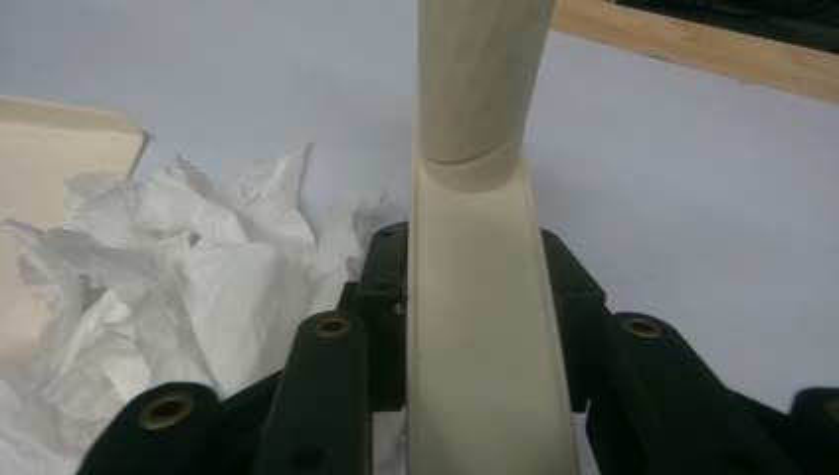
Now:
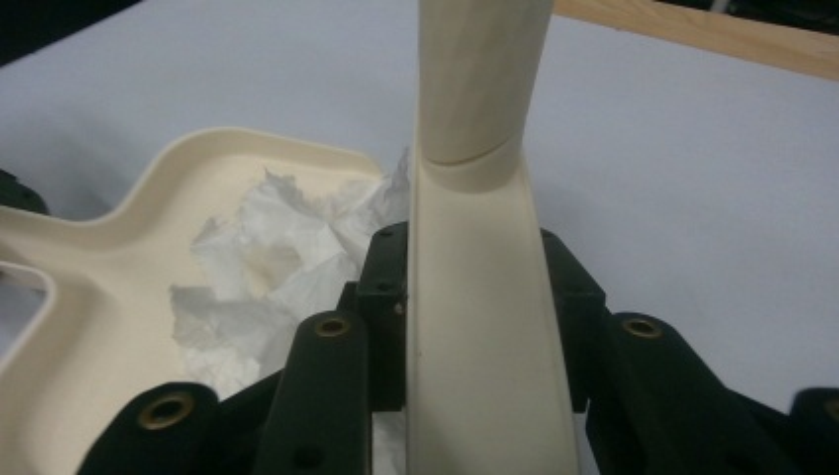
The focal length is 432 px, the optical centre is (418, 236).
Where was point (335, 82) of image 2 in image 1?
[159, 58]
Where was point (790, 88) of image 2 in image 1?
[588, 56]
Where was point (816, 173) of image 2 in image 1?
[595, 131]
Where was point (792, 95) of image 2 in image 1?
[589, 63]
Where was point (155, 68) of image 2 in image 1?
out of view
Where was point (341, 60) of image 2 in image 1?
[168, 35]
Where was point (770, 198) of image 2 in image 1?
[554, 156]
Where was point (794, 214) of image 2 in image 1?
[571, 169]
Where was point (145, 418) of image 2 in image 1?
on the gripper
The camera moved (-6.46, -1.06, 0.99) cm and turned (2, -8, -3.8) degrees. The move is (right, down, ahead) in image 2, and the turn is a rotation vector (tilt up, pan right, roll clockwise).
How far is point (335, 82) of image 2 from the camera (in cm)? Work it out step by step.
In image 1: (159, 58)
Lens distortion: small
Corrected for the turn = (159, 58) rotated by (-2, 8, 3.8) degrees = (248, 73)
Shift in x = 248 - 335 = -87 px
Pixels from centre = 248 - 418 = -170 px
Depth = (focal length * move right - pixels from centre * move ahead) / shift = (432 * (-6.46) - (-170) * 0.99) / (-87) = (-2790.72 - (-168.3)) / (-87) = -2622.42 / (-87) = 30.1 cm
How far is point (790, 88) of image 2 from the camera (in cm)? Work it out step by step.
In image 1: (588, 56)
Lens distortion: small
Corrected for the turn = (588, 56) rotated by (-2, 8, 3.8) degrees = (671, 76)
Shift in x = 671 - 790 = -119 px
Pixels from centre = 671 - 418 = 253 px
Depth = (focal length * move right - pixels from centre * move ahead) / shift = (432 * (-6.46) - 253 * 0.99) / (-119) = (-2790.72 - 250.47) / (-119) = -3041.19 / (-119) = 25.6 cm
